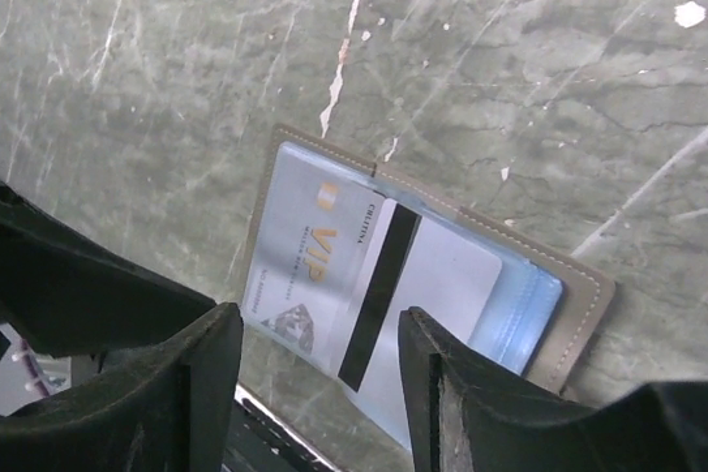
How much space is there between your fingertips and the pale VIP credit card near x=320, y=217? Reply in plain English.
The fingertips are 8.3 cm from the pale VIP credit card near x=320, y=217.
